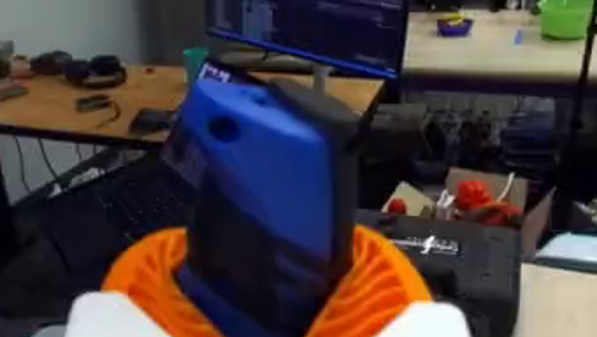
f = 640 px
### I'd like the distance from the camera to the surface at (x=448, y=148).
Maybe 266.8 centimetres.

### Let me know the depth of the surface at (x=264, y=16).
The camera is 165.5 centimetres from the surface at (x=264, y=16).

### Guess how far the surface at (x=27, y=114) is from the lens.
Close to 177.5 centimetres.

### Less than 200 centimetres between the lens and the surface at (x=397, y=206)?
yes

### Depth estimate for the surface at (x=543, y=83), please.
It's 204.1 centimetres away.

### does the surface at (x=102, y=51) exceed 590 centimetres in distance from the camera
no

